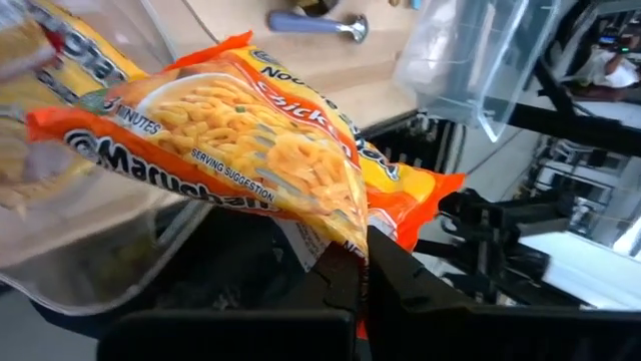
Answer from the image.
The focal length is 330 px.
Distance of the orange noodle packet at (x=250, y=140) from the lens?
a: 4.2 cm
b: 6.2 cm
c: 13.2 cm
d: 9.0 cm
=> d: 9.0 cm
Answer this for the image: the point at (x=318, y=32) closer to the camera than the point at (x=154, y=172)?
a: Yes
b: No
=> b: No
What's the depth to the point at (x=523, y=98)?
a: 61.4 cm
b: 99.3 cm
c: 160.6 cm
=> a: 61.4 cm
